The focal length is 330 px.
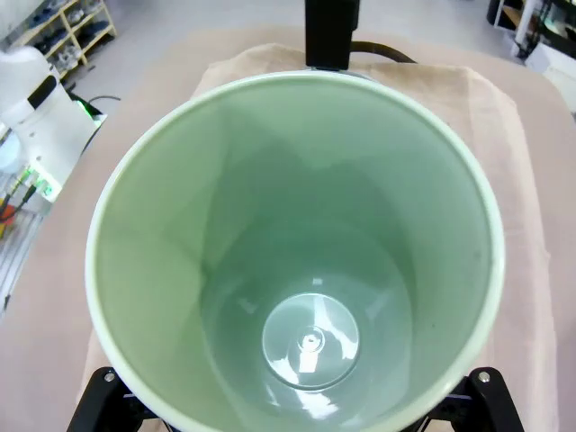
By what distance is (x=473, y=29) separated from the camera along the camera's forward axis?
200.9 cm

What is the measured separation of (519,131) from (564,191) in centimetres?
8.3

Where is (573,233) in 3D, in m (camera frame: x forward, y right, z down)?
(0.221, 0.261, 0.009)

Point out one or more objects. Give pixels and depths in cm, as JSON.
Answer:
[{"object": "cup", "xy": [297, 261], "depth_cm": 15.2}]

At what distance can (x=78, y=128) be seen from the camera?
1.453ft

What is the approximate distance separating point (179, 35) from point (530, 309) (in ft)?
9.17

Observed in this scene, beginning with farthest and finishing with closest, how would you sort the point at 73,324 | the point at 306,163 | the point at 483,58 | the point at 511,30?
the point at 511,30
the point at 483,58
the point at 73,324
the point at 306,163

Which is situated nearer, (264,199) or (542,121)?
(264,199)

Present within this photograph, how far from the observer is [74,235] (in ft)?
0.87

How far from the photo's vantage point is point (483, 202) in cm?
7.2

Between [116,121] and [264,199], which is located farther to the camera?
[116,121]

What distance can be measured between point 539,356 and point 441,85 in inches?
11.03

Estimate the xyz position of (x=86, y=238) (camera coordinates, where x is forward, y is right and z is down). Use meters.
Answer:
(0.263, -0.191, 0.013)

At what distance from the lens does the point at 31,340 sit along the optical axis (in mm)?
214

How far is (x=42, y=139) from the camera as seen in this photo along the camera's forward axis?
387 millimetres

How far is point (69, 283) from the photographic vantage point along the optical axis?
24.0 cm

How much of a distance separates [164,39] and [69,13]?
94.2 centimetres

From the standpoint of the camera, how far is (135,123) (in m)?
0.34
